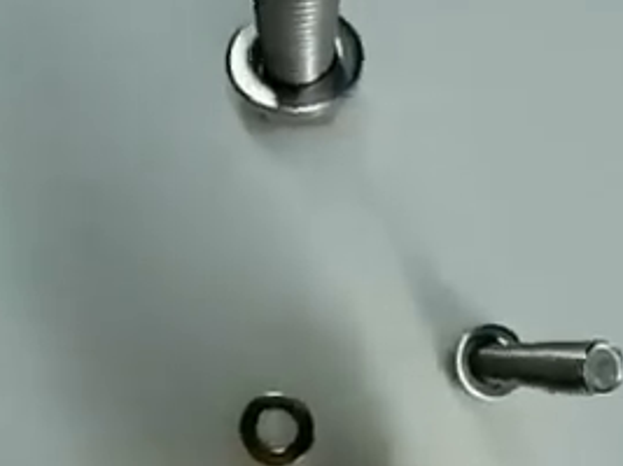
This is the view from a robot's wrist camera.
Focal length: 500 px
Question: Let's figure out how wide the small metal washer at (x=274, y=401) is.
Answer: About 20 millimeters across.

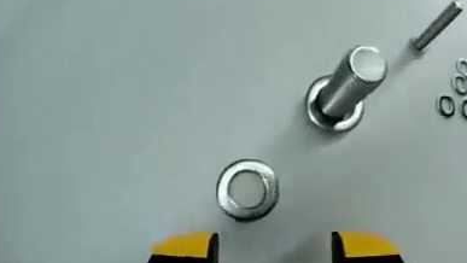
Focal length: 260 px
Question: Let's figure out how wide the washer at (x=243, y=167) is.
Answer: About 37 millimeters across.

